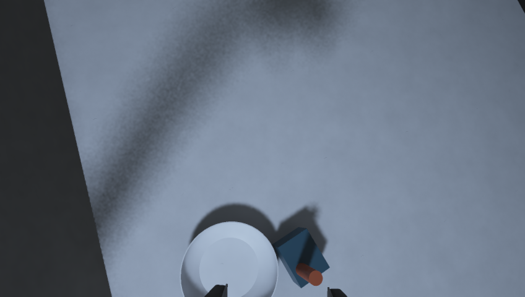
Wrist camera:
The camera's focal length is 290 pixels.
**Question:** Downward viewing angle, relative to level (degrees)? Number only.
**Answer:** 74

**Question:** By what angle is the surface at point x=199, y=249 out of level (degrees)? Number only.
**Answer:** 36

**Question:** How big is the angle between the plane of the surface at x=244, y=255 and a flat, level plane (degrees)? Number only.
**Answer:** 0

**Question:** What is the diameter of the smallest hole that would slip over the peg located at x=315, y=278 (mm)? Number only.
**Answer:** 20

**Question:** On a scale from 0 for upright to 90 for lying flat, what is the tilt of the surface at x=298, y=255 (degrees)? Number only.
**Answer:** 90

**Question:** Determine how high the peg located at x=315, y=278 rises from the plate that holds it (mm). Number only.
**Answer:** 68

